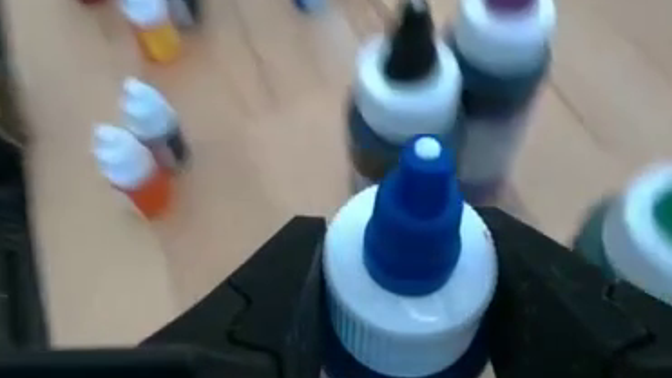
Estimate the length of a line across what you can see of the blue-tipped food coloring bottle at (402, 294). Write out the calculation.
True size ≈ 2.3 cm
Edge pixels: (327, 292), (492, 297)
Size in the image = √((492 − 327)² + (297 − 292)²) = 165 px
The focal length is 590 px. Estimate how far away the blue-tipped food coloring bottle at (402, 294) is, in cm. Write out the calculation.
Depth = focal length × true size ÷ size in the image = 590 × 2.3 ÷ 165 = 8.2 cm
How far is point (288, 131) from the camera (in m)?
0.265
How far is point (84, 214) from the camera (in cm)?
24.2
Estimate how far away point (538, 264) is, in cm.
8.0
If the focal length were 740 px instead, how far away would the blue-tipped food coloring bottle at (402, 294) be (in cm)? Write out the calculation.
Depth = focal length × true size ÷ size in the image = 740 × 2.3 ÷ 165 = 10.3 cm
